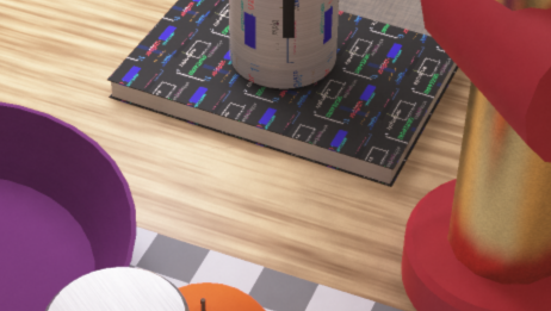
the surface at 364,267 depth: 29.1 in
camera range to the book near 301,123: 31.9 in
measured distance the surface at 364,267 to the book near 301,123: 4.7 in
